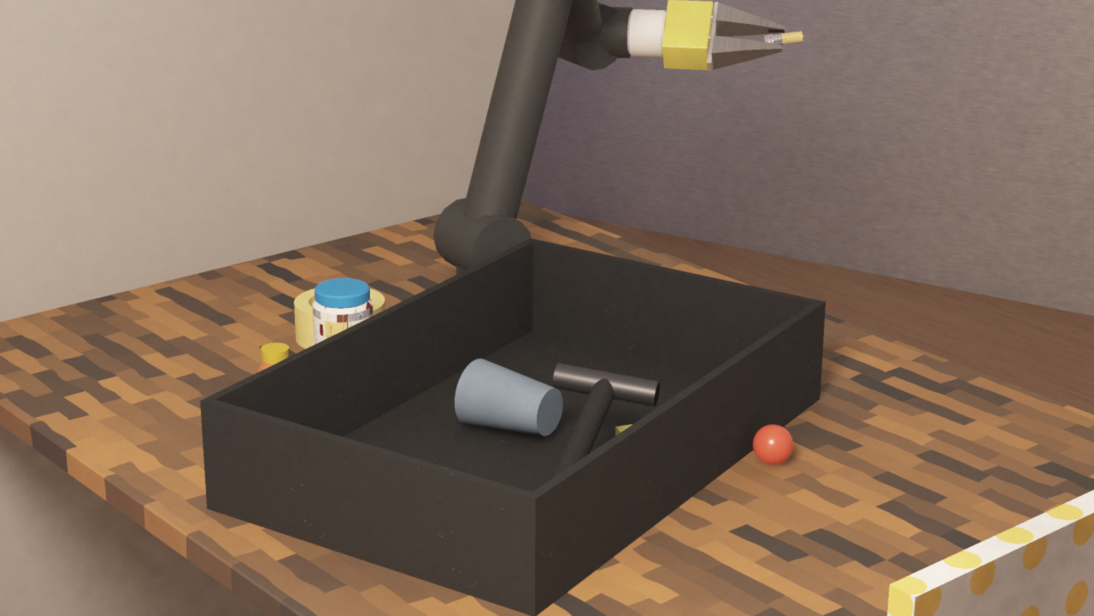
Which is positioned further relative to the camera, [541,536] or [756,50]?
[756,50]

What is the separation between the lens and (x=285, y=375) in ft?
6.823

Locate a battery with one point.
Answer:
[785,38]

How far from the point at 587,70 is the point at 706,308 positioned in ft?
8.427

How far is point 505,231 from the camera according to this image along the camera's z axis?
2.445 metres

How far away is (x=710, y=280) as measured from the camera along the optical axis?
7.612ft

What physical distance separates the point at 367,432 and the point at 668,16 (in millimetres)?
784

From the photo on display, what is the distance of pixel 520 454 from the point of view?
2.147 m

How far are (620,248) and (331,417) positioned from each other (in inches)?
29.12

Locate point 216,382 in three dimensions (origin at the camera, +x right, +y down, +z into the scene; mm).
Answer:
(-388, 87, 2338)

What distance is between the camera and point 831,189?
4.590 m

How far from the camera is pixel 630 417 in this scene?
88.15 inches

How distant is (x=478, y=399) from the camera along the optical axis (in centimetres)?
216.7

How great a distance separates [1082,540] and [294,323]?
138.9 cm

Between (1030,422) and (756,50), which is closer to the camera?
(1030,422)

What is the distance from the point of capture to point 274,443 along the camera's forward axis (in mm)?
1947

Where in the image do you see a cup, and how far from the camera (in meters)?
(506, 400), 2.153 meters

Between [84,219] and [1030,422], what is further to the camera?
[84,219]

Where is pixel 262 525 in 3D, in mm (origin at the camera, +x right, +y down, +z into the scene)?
(-284, 218, 1992)
